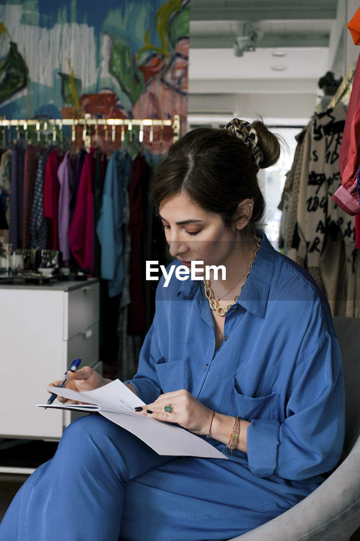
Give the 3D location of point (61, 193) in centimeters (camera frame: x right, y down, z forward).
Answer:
(-67, -44, 301)

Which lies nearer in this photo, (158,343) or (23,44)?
(158,343)

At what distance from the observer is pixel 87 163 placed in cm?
298

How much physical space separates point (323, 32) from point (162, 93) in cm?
103

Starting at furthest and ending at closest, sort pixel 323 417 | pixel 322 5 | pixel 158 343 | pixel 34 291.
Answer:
pixel 322 5
pixel 34 291
pixel 158 343
pixel 323 417

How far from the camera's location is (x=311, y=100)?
306 cm

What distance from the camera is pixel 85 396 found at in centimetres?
94

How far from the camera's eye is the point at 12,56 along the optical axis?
341 centimetres

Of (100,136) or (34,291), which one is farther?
(100,136)

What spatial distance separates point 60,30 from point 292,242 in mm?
2065

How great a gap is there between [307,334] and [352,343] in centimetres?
27

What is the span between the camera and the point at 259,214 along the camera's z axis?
112 cm

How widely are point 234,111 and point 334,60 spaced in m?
0.62

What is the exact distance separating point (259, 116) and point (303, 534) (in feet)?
2.68

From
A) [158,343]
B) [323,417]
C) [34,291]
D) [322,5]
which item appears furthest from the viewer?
[322,5]

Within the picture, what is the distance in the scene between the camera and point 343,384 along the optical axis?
2.94 feet

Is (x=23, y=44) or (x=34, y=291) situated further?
(x=23, y=44)

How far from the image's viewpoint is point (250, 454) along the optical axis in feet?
2.86

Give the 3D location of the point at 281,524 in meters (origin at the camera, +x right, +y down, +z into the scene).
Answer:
(0.15, 0.36, 0.75)

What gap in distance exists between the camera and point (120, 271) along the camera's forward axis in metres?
3.10

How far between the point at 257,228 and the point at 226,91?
2205 millimetres

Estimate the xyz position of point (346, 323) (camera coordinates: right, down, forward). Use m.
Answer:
(0.38, 0.12, 1.19)

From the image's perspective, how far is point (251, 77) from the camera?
10.2 feet
